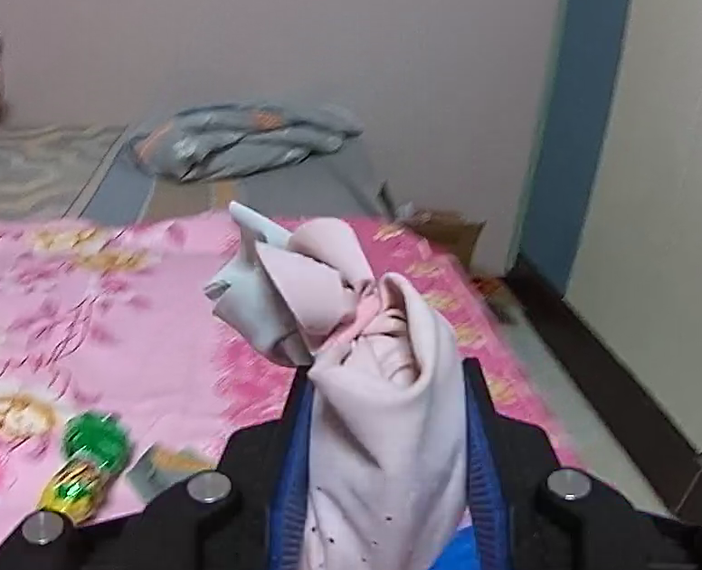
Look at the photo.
Am I right that pixel (148,376) is closer to the camera than pixel (260,161), or not?
Answer: yes
Find the distance between pixel (631,324) and pixel (214,394). Report lengths in cm. Leave out the unit.
Answer: 115.2
Based on this photo, what's the distance between pixel (270,529) and pixel (260,161) in cm? Leave out the unit.
Answer: 120.6
